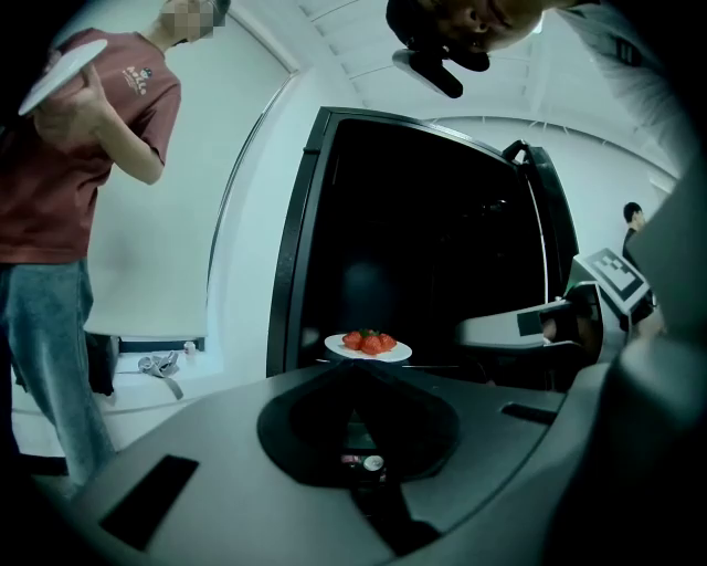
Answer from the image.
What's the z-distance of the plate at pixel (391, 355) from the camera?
237 mm, roughly.
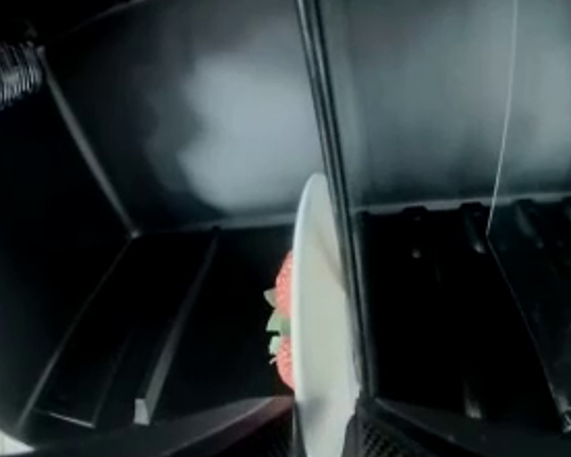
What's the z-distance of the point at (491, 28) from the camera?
227 mm, roughly.
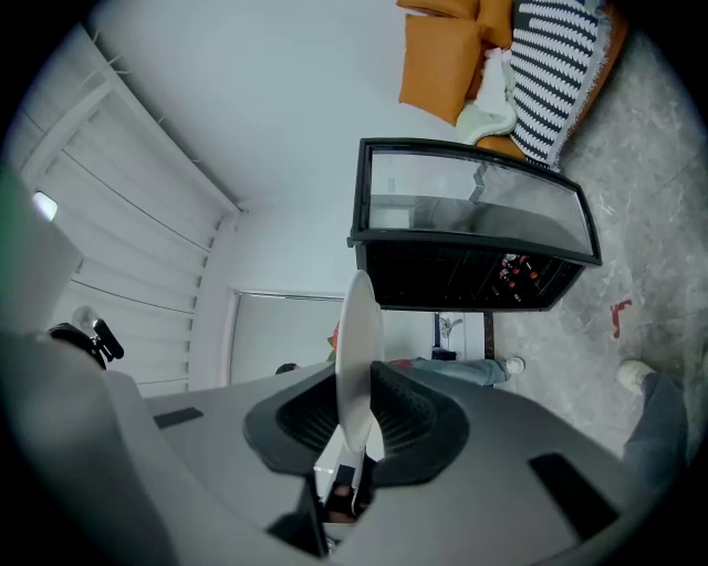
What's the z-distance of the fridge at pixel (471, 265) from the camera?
757 mm, roughly.
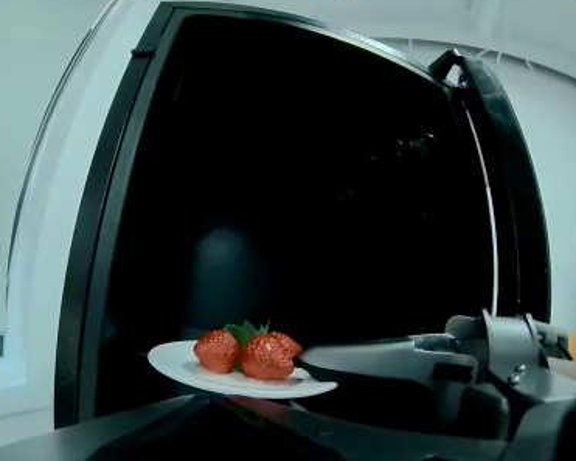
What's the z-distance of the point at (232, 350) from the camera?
142 mm, roughly.
